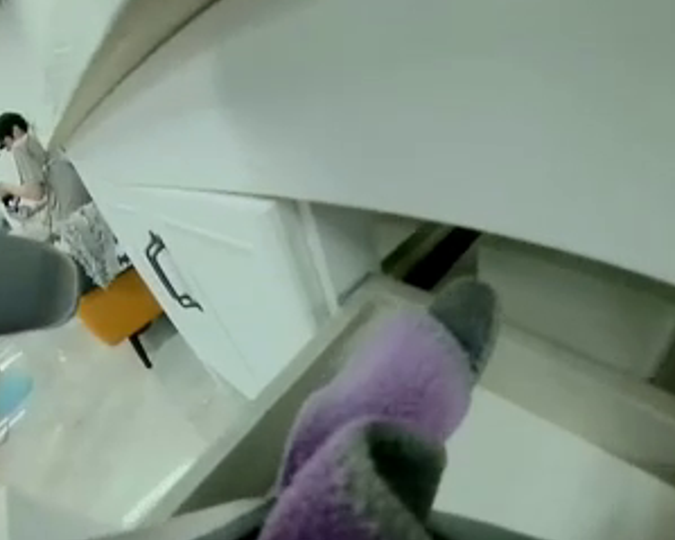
So how far away from us is the surface at (626, 414) in this picture? -> Approximately 122 mm.
Need to know the nearer one: the surface at (50, 459) or the surface at (305, 190). -> The nearer one is the surface at (305, 190).
Which is further into the scene, the surface at (86, 468) or the surface at (339, 270)? -> The surface at (86, 468), I'd say.
camera to the surface at (583, 410) distance pls -> It's about 142 mm away.
